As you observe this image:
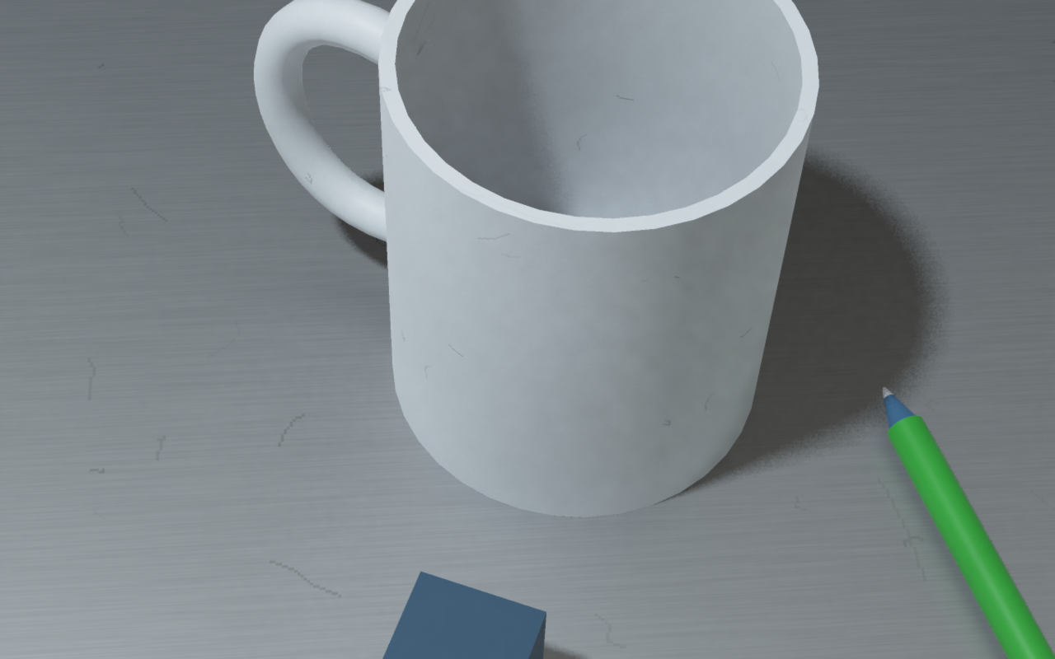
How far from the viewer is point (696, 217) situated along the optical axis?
0.341m

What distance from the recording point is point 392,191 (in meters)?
0.371

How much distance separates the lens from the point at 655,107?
0.422 meters

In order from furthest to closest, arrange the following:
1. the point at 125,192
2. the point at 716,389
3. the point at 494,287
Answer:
the point at 125,192, the point at 716,389, the point at 494,287

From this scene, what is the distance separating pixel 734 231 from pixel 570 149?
0.094m

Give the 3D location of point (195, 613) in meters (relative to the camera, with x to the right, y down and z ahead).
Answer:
(-0.067, 0.057, 0.399)

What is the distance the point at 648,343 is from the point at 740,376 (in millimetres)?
40

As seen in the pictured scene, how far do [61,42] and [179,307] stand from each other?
8.9 cm

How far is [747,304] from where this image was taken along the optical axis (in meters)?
0.377

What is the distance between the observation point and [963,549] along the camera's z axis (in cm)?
40.5

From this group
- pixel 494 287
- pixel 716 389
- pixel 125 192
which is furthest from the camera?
pixel 125 192

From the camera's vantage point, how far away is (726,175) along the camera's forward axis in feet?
1.379

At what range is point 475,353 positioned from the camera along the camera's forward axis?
0.379 meters

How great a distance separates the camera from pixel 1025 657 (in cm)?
39.0

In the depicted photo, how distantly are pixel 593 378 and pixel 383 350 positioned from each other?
7.9 centimetres

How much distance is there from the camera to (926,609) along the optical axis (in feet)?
1.327

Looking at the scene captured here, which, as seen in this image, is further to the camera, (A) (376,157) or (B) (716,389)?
(A) (376,157)

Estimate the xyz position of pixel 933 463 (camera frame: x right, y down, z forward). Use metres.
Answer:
(0.085, 0.028, 0.415)

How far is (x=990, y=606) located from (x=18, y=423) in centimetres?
20.6

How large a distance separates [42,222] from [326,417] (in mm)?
86

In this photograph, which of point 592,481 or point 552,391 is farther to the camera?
point 592,481

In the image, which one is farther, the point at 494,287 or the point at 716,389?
the point at 716,389

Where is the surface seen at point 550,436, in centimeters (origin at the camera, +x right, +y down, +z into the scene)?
(0.4, 2.1, 39.1)
